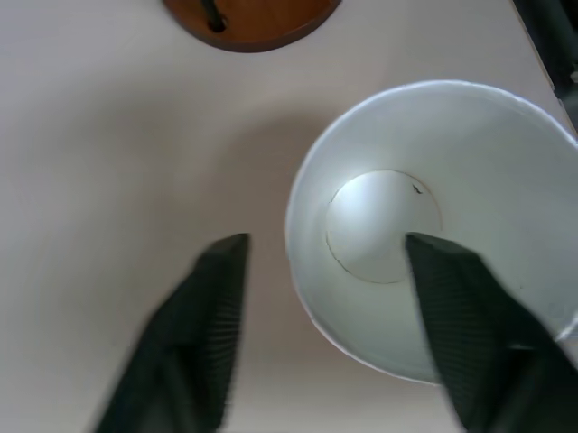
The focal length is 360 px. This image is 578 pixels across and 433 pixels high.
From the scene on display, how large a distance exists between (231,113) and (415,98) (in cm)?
10.9

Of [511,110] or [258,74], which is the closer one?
[511,110]

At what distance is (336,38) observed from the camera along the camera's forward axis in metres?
0.18

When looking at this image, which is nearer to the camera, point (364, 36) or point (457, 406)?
point (457, 406)

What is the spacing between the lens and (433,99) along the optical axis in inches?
3.66

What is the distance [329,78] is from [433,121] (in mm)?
86

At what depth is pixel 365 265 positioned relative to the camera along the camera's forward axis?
159 mm

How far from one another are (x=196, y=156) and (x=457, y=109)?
12.3 cm

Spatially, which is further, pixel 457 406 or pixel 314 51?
pixel 314 51

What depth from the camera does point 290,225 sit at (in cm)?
8.4

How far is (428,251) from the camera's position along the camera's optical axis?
0.09 m

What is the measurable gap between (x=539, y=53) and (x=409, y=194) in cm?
10.0

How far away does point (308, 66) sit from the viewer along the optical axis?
0.18 m

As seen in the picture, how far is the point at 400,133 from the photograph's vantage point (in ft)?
0.38

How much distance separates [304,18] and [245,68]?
3.8 centimetres

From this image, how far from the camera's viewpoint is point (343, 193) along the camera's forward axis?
0.16m

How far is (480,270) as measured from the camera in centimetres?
7.3

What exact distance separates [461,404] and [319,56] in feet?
0.53

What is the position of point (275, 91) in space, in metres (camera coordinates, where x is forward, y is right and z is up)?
(0.179, -0.007, 0.064)

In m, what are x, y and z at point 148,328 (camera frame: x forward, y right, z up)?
(0.071, -0.028, -0.022)

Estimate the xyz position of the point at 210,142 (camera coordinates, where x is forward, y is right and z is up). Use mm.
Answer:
(178, -39, 38)
